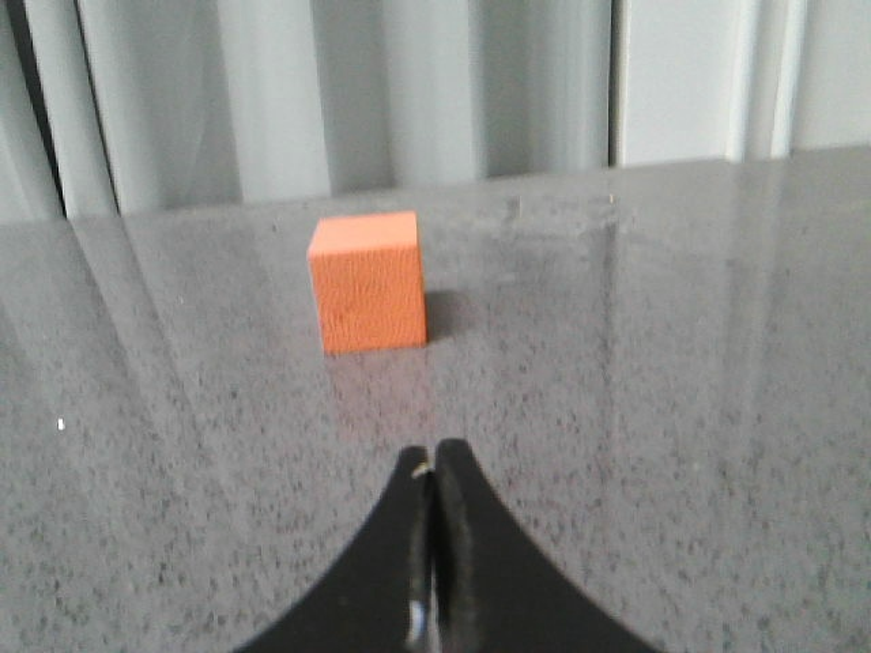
<question>Is the orange cube located on the left relative to the gripper in this image?</question>
<answer>Yep.</answer>
<question>Forward distance along the gripper's pointing direction, fingertips to the orange cube?</question>
<answer>24.4 centimetres.</answer>
